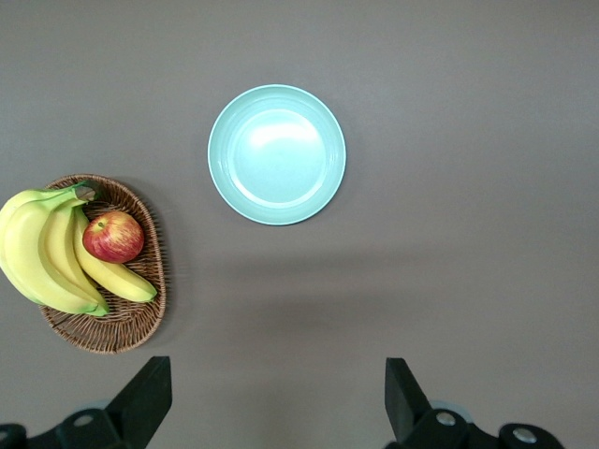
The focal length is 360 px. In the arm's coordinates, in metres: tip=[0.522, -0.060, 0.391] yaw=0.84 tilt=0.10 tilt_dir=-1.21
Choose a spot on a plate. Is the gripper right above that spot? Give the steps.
Plate: at (275, 144)
Spot straight below the gripper: (307, 223)
Error right in the picture ≈ -0.046 m
Error up in the picture ≈ 0.119 m
Picture right, in the arm's axes = (cos(yaw), sin(yaw)) = (cos(0.84), sin(0.84)) = (0.667, 0.745)
Picture up, in the arm's axes = (-sin(yaw), cos(yaw)) = (-0.745, 0.667)
Move = error right · picture right + error up · picture up = -0.046 · (0.667, 0.745) + 0.119 · (-0.745, 0.667) = (-0.119, 0.045) m
Target = tip + move = (0.522, -0.060) + (-0.119, 0.045) = (0.403, -0.015) m
Distance to move = √((-0.119)² + 0.045²) = 0.127 m
Lined up (within 0.02 m)? 0.127 ≥ 0.02, so no
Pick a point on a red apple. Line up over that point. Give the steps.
Red apple: at (113, 236)
Spot straight below the gripper: (307, 223)
Error right in the picture ≈ -0.262 m
Error up in the picture ≈ -0.003 m
Picture right, in the arm's axes = (cos(yaw), sin(yaw)) = (cos(0.84), sin(0.84)) = (0.667, 0.745)
Picture up, in the arm's axes = (-sin(yaw), cos(yaw)) = (-0.745, 0.667)
Move = error right · picture right + error up · picture up = -0.262 · (0.667, 0.745) + (-0.003) · (-0.745, 0.667) = (-0.173, -0.197) m
Target = tip + move = (0.522, -0.060) + (-0.173, -0.197) = (0.349, -0.257) m
Distance to move = √((-0.173)² + (-0.197)²) = 0.262 m
Lined up before the move (within 0.02 m)? 0.262 ≥ 0.02, so no
